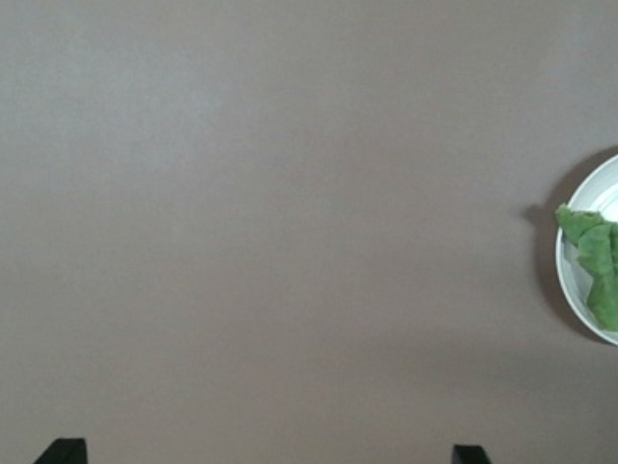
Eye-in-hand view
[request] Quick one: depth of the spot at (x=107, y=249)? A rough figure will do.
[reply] Its depth is about 61 centimetres.
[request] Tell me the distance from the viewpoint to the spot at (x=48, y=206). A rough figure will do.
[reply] 60 centimetres from the camera.
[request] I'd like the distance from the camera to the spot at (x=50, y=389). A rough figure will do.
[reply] The depth is 62 centimetres.
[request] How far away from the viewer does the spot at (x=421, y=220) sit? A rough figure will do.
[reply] It's 60 centimetres away.
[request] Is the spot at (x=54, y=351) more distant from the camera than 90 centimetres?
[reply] No.
